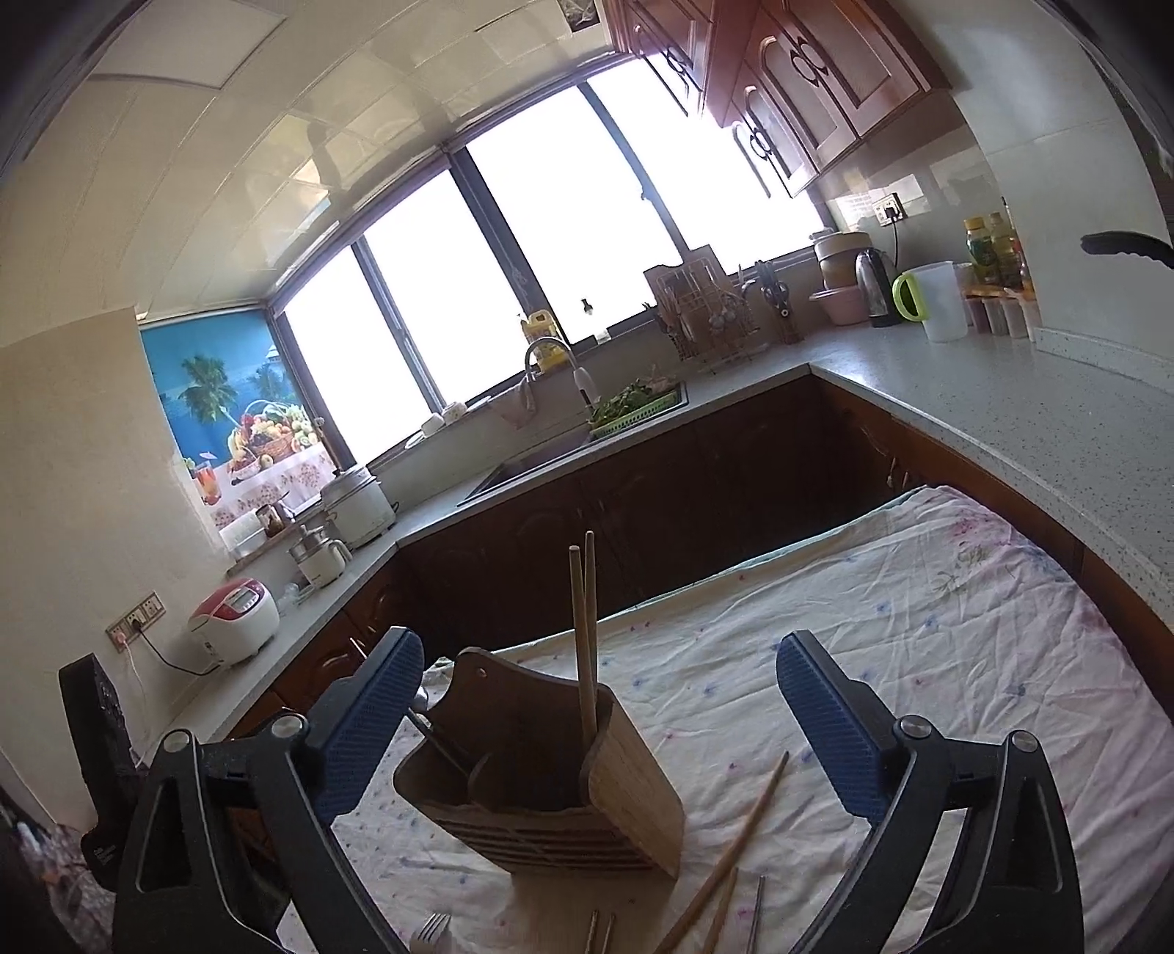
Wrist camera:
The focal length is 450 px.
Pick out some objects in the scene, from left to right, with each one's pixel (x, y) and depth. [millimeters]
- red white rice cooker: [237, 619], 945 mm
- white electric pressure cooker: [356, 504], 1686 mm
- wooden utensil holder: [531, 798], 223 mm
- yellow plastic bottle: [540, 323], 1688 mm
- green vegetable basket: [671, 398], 1326 mm
- pink plastic bowl: [846, 306], 1174 mm
- silver electric kettle: [876, 275], 938 mm
- clear plastic pitcher: [930, 295], 661 mm

